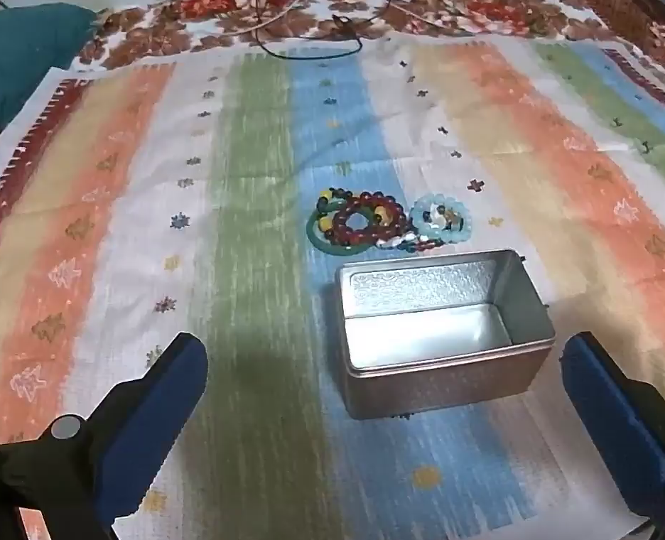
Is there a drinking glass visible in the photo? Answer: No, there is no drinking glass visible in the photo.
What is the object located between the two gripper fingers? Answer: It is an open, rectangular metal tin.
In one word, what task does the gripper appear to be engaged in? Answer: Grasping
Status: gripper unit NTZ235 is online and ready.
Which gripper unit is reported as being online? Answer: Unit NTZ235
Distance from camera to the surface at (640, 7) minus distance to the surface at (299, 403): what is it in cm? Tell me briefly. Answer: Around 52.6 cm, I think.
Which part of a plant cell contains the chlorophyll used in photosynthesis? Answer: Chlorophyll is contained in the chloroplasts.
